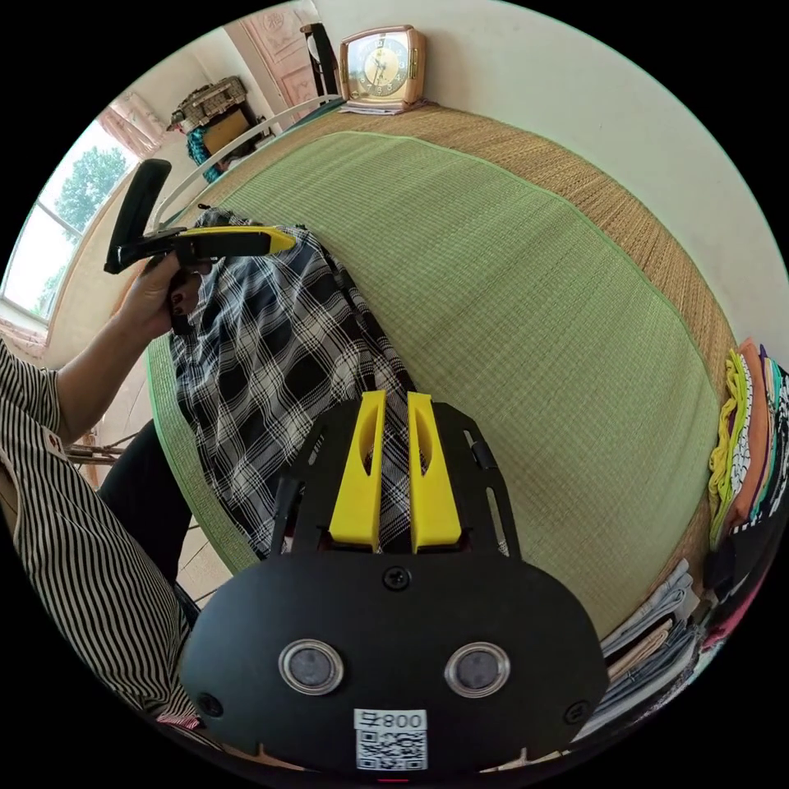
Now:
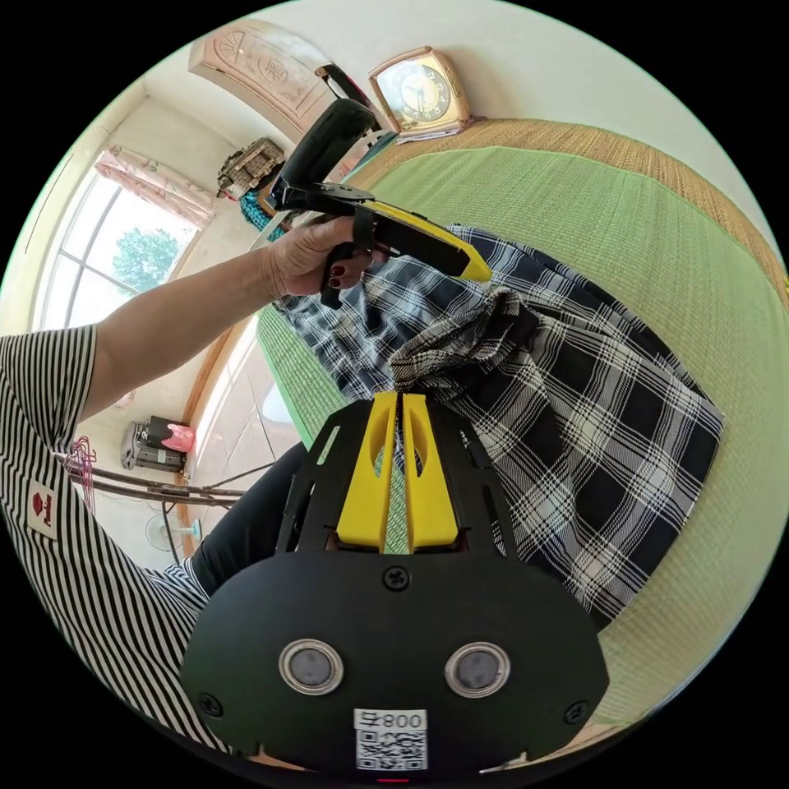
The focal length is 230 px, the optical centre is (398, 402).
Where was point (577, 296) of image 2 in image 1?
[352, 324]
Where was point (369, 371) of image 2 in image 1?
[194, 368]
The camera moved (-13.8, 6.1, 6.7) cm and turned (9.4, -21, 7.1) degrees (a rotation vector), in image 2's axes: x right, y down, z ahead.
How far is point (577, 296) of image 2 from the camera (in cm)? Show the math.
In image 1: (352, 324)
Lens distortion: too large to triangulate
Depth ≈ 16.4 cm
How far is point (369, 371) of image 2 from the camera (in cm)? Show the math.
In image 1: (194, 368)
Lens distortion: too large to triangulate
Depth ≈ 25.0 cm
